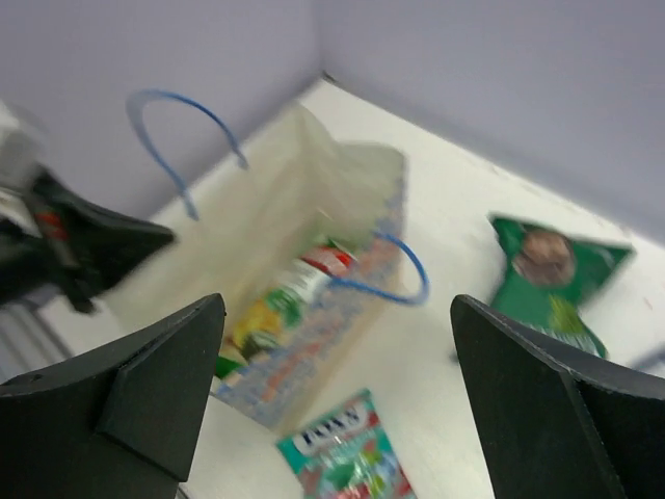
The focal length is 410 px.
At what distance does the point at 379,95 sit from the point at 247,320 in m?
0.580

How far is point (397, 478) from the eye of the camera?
0.479 metres

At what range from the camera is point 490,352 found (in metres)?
0.112

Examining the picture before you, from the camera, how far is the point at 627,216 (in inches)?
26.55

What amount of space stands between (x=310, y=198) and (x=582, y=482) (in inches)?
20.90

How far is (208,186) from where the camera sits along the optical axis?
0.761 metres

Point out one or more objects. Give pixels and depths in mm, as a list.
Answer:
- dark green chips packet (556,272): 524 mm

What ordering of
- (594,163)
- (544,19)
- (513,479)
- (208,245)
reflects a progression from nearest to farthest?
(513,479) < (208,245) < (544,19) < (594,163)

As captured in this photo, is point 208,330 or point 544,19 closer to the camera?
point 208,330

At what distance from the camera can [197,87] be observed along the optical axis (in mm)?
707

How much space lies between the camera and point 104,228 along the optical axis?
0.313 meters

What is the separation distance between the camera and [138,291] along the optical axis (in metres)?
0.382

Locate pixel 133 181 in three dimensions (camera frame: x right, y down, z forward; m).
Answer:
(-0.358, -0.129, 0.701)

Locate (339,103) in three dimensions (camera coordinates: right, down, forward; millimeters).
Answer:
(-4, -320, 856)

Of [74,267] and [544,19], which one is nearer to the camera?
[74,267]

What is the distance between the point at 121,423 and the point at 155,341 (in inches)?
0.84

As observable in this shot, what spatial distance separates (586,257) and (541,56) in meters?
0.301

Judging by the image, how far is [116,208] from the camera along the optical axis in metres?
0.702
